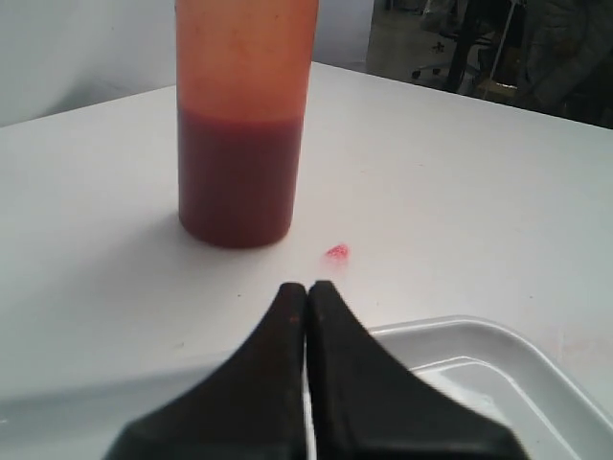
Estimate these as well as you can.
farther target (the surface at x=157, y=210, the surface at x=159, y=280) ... The surface at x=157, y=210
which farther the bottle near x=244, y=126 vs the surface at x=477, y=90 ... The surface at x=477, y=90
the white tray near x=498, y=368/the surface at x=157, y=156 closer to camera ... The white tray near x=498, y=368
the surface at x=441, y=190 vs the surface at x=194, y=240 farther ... The surface at x=441, y=190
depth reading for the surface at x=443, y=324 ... 0.218 metres
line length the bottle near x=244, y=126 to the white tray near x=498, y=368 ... 0.160 metres
